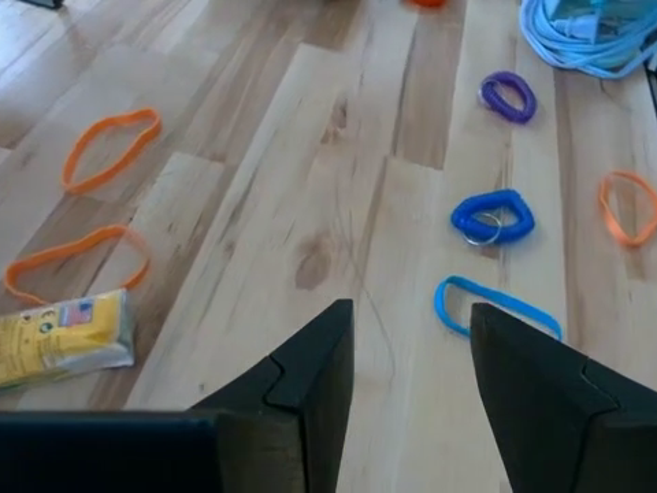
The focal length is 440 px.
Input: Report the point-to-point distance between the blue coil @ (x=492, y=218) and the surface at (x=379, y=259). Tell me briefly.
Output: 0.085 m or so.
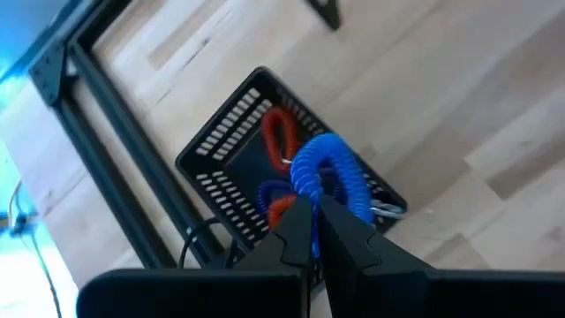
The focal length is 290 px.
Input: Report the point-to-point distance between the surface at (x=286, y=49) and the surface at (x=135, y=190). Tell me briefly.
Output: 0.224 m or so.
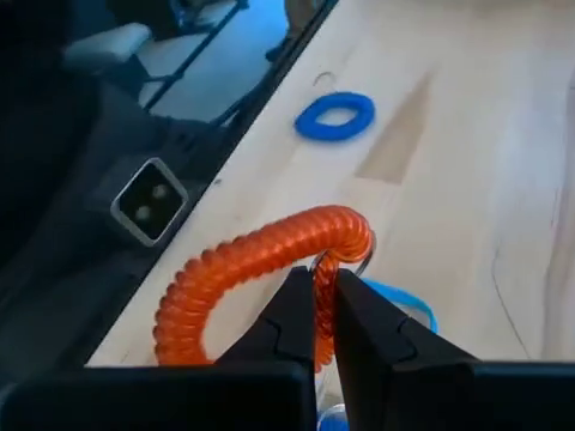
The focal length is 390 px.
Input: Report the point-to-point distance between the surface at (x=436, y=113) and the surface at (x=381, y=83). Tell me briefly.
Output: 0.057 m or so.
